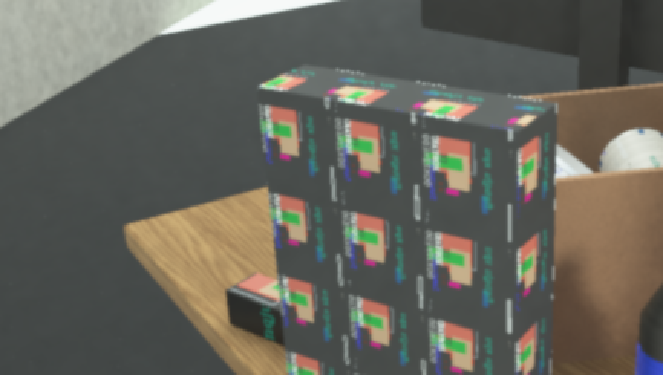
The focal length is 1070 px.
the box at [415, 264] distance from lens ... 72.8 cm
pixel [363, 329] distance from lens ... 78.1 cm
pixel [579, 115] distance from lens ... 102.0 cm
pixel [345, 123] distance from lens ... 71.9 cm
